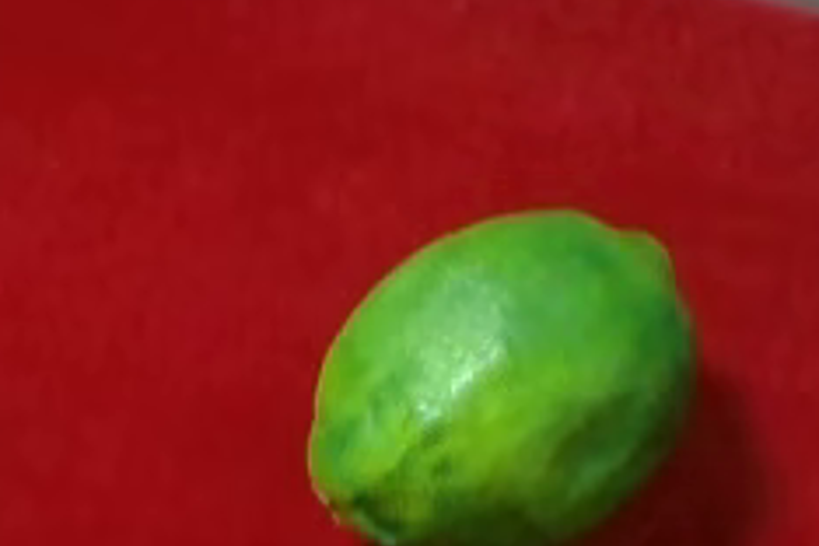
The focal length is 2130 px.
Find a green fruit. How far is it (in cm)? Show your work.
Location: (509, 383)
Opposite edges: (341, 333), (673, 443)
Apparent size = √((673 − 341)² + (443 − 333)²) = 350 px
Physical size ≈ 7.1 cm
Distance = focal length × physical size ÷ apparent size = 2130 × 7.1 ÷ 350 = 43.2 cm
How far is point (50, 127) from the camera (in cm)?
52.1
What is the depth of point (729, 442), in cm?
47.4
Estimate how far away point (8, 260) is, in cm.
49.5
